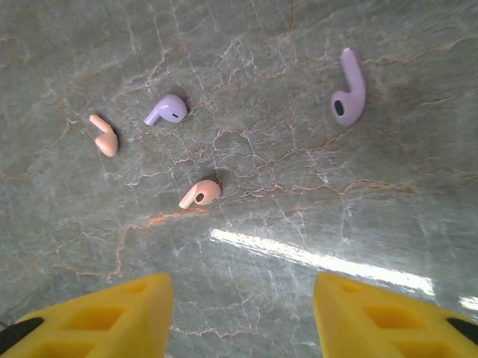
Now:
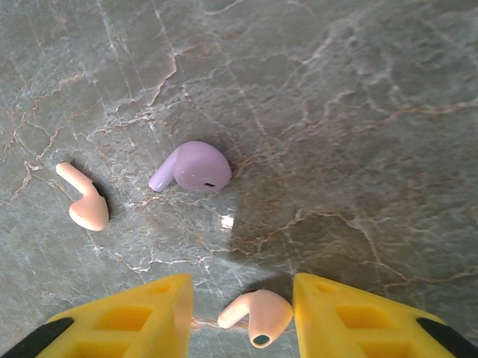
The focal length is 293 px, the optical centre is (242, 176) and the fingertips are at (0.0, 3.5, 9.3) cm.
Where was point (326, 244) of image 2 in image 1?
[231, 148]
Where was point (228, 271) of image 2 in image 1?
[184, 174]
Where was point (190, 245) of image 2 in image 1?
[164, 161]
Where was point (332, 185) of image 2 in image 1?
[233, 115]
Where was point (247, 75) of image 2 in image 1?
[197, 62]
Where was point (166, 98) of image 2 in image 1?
[158, 74]
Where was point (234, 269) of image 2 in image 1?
[186, 172]
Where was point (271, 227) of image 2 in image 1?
[206, 142]
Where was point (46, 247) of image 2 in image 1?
[70, 180]
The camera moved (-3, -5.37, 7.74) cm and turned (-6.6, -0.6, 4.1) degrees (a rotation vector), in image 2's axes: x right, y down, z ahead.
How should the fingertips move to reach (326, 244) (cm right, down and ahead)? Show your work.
Same point in image 1: (231, 148)
Lens distortion: small
Without the rotation = (231, 148) rotated by (6.6, 0.6, -4.1) degrees = (231, 114)
Shift in y = 114 - 244 = -130 px
Pixels from centre = 114 - 176 = -62 px
Depth = (focal length × move down - pixels from centre × move ahead) / shift = (293 × (-5.37) - (-62) × 7.74) / (-130) = (-1573.41 - (-479.88)) / (-130) = -1093.53 / (-130) = 8.4 cm
Right of the camera = (x - centre x) × depth / focal length = (326 - 242) × 8.4 / 293 = 2.4 cm
Down from the camera = (y - centre y) × depth / focal length = (244 - 176) × 8.4 / 293 = 1.9 cm
From the fingertips = (right, down, depth) - fingertips = (2.4, 1.9, 8.4) - (0.0, 3.5, 9.3) = (2.4, -1.6, -0.9) cm
Would closing now pinch that exact spot? no
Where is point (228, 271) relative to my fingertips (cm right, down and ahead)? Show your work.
Same point in image 1: (184, 174)
Lens distortion: small
Without the rotation = (184, 174) rotated by (6.6, 0.6, -4.1) degrees = (186, 144)
Shift in y = 144 - 271 = -127 px
Pixels from centre = 144 - 176 = -32 px
Depth = (focal length × move down - pixels from centre × move ahead) / shift = (293 × (-5.37) - (-32) × 7.74) / (-127) = (-1573.41 - (-247.68)) / (-127) = -1325.73 / (-127) = 10.4 cm
Right of the camera = (x - centre x) × depth / focal length = (228 - 242) × 10.4 / 293 = -0.5 cm
Down from the camera = (y - centre y) × depth / focal length = (271 - 176) × 10.4 / 293 = 3.4 cm
From the fingertips = (right, down, depth) - fingertips = (-0.5, 3.4, 10.4) - (0.0, 3.5, 9.3) = (-0.5, -0.1, 1.1) cm
Would closing now pinch that exact spot? maybe
